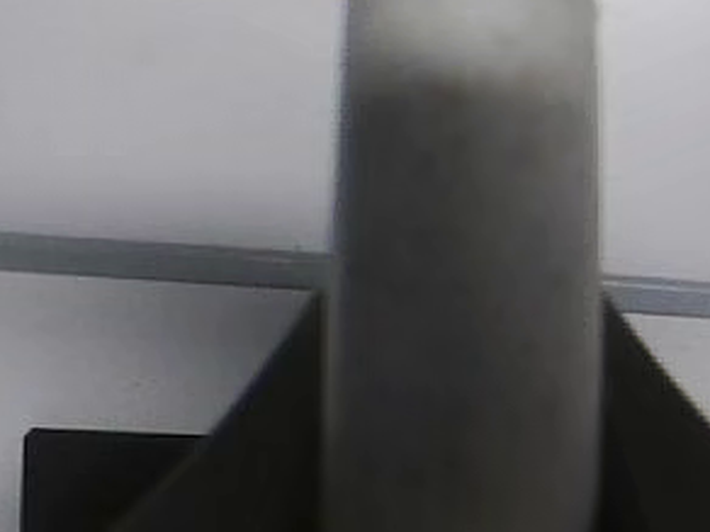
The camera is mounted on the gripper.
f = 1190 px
Need depth of point (195, 392) from the camera. [centimeters] Round it.
=> roughly 27 centimetres
What's the distance to point (256, 44) from the camera position? [centimeters] Round it.
=> roughly 24 centimetres
From the camera's point of view, how much farther is point (23, 110) than point (166, 508)? [centimeters] Round it.
=> roughly 16 centimetres
What is the true 3D distance from point (288, 275) to point (79, 146)? [centimeters] Round it.
=> roughly 5 centimetres
How far away does point (79, 146) sit from the point where this was shot? [centimeters] Round it.
=> roughly 25 centimetres
Point (288, 275) — depth? [centimeters] Round it.
=> roughly 25 centimetres
How far is point (32, 295) from me, looking through this camera? [centimeters] Round it.
=> roughly 27 centimetres
how far is it point (32, 295) to point (23, 110)
[centimeters] Round it.
=> roughly 4 centimetres
